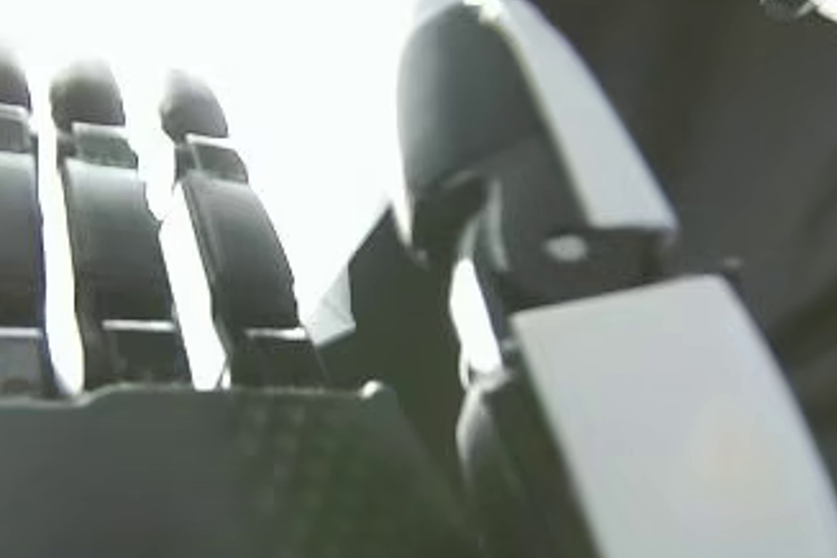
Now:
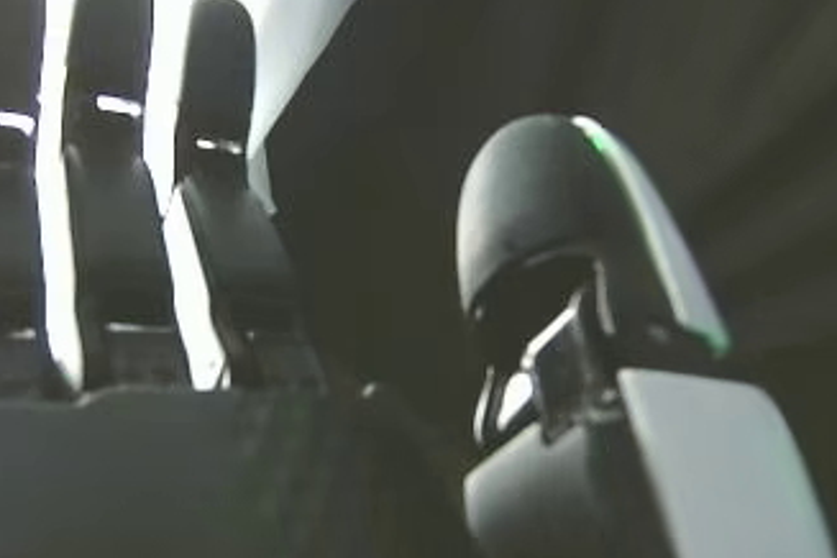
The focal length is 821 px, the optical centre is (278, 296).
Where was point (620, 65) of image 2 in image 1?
[689, 204]
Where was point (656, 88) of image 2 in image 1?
[724, 227]
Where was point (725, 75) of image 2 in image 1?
[793, 218]
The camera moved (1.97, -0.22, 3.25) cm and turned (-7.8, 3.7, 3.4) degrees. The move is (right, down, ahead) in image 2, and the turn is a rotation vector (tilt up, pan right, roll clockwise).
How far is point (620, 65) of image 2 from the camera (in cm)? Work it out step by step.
Same point in image 1: (689, 204)
Lens distortion: small
With the camera's turn undone = (689, 204) rotated by (7.8, -3.7, -3.4) degrees = (625, 70)
Parallax in x = 625 − 620 = 5 px, too small to triangulate
Depth ≈ 80.0 cm
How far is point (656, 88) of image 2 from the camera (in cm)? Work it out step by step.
Same point in image 1: (724, 227)
Lens distortion: too large to triangulate
Depth ≈ 79.2 cm
